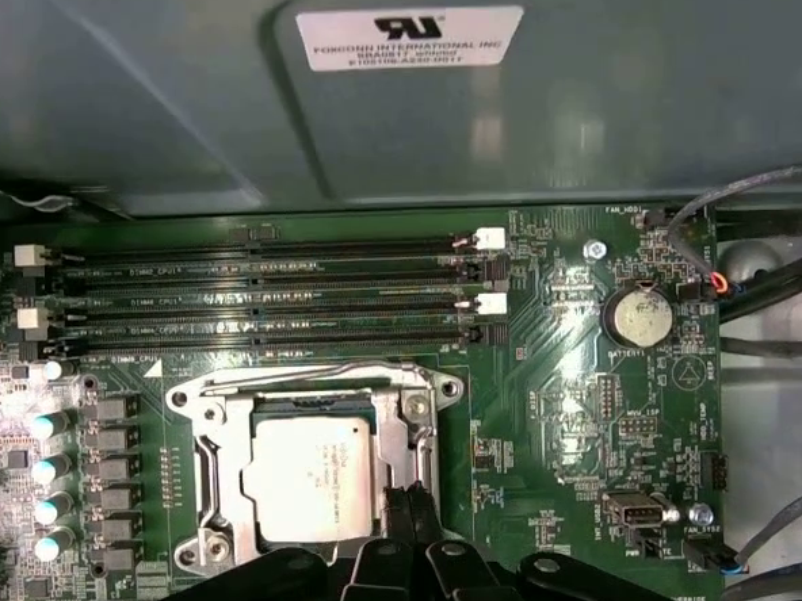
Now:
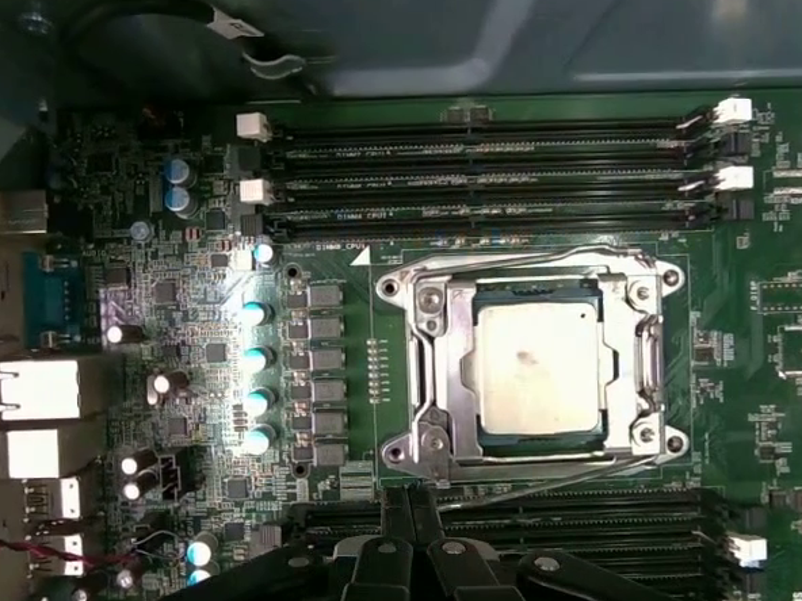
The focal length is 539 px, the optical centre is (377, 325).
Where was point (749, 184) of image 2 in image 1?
[501, 309]
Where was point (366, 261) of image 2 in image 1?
[158, 373]
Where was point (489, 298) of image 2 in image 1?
[269, 411]
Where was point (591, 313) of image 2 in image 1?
[363, 427]
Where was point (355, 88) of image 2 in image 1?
[149, 208]
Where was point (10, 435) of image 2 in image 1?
out of view
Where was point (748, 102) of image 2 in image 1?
[500, 230]
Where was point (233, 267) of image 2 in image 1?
[32, 379]
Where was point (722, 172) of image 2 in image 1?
[479, 297]
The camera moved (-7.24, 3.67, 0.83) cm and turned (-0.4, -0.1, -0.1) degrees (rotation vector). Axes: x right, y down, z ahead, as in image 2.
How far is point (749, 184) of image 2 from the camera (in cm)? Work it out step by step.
Same point in image 1: (501, 309)
Lens distortion: small
Corrected for the turn = (501, 309) rotated by (0.4, 0.1, 0.1) degrees = (502, 305)
Parallax in x = 502 - 749 = -247 px
Pixels from centre = 502 - 377 = 125 px
Depth = (focal length * move right - pixels from centre * move ahead) / parallax = (539 * (-7.24) - 125 * 0.83) / (-247) = (-3902.36 - 103.75) / (-247) = -4006.11 / (-247) = 16.2 cm
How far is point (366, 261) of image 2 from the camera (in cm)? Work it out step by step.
Same point in image 1: (158, 373)
Lens distortion: small
Corrected for the turn = (158, 373) rotated by (0.4, 0.1, 0.1) degrees = (159, 369)
Parallax in x = 159 - 366 = -207 px
Pixels from centre = 159 - 377 = -218 px
Depth = (focal length * move right - pixels from centre * move ahead) / parallax = (539 * (-7.24) - (-218) * 0.83) / (-207) = (-3902.36 - (-180.94)) / (-207) = -3721.42 / (-207) = 18.0 cm
